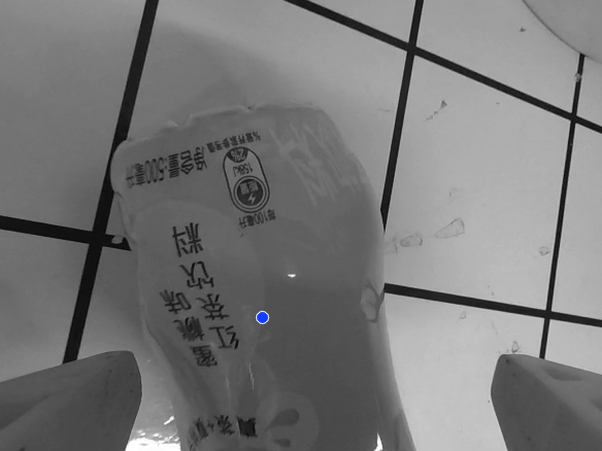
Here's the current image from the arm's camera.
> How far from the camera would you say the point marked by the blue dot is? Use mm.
83
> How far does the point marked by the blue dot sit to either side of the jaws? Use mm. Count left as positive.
11
